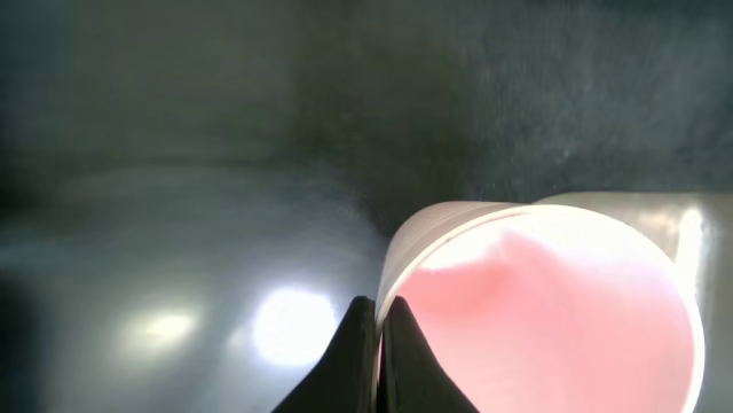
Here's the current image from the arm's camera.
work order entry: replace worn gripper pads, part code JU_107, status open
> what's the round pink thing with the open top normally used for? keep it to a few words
holding drinks
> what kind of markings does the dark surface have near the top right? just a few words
light specks and scuffs
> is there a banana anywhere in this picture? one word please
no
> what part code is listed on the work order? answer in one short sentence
the part code is JU_107.
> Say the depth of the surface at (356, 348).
about 2.9 in
